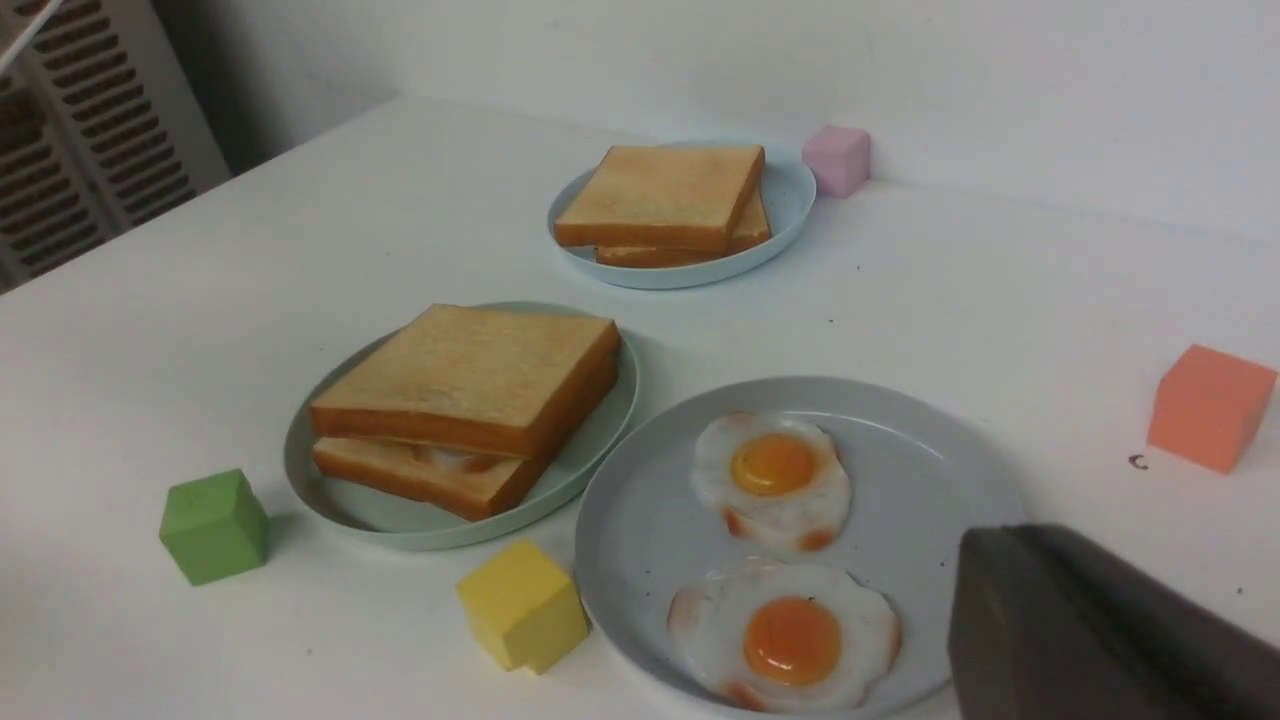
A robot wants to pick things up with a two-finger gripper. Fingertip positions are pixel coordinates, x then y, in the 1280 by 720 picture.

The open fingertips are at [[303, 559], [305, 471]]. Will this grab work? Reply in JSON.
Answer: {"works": false, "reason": "misses"}

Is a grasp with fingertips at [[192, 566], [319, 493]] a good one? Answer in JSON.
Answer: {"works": false, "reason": "finger_hits_object"}

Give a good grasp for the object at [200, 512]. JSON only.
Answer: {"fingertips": [[149, 551], [305, 516]]}

